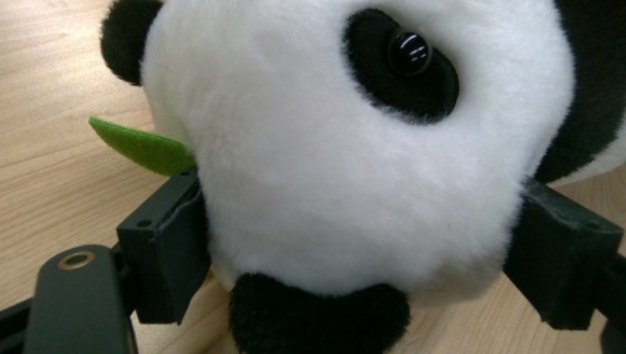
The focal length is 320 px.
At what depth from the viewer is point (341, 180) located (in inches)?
2.61

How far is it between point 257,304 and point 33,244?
95 mm

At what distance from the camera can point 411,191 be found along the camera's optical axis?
2.51 inches

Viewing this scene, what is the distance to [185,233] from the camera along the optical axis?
7.2 centimetres

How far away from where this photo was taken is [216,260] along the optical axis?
0.083m

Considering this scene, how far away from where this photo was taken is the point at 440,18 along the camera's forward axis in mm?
68

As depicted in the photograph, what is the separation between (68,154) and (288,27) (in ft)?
0.388

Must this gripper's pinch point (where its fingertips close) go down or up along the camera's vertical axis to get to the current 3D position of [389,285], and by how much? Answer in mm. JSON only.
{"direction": "down", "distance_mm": 23}

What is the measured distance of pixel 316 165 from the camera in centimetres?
6.7

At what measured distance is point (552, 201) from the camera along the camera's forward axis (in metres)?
0.065

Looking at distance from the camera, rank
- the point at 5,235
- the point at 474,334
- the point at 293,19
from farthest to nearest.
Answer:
the point at 474,334
the point at 5,235
the point at 293,19

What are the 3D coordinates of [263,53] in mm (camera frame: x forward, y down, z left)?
(68, -26, 11)

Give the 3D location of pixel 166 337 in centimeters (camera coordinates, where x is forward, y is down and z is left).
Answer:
(10.5, 5.3, 4.9)

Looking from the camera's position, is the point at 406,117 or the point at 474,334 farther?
the point at 474,334

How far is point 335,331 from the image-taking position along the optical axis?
71 mm

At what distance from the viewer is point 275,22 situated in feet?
0.218

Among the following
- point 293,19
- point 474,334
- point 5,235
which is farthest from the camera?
point 474,334

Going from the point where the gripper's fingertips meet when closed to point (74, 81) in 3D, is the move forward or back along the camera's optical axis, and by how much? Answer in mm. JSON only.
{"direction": "forward", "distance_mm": 41}

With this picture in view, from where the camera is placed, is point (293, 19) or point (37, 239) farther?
point (37, 239)

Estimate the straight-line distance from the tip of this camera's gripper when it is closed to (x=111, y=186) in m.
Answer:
0.093

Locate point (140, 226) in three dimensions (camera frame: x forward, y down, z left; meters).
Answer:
(0.064, 0.010, 0.034)

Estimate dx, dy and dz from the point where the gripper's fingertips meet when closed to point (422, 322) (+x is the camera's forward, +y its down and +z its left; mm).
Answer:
(18, 57, -35)

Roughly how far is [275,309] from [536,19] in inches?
3.37

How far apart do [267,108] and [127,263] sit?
1.69 inches

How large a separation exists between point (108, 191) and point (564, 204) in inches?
5.78

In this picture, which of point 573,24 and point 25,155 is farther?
point 25,155
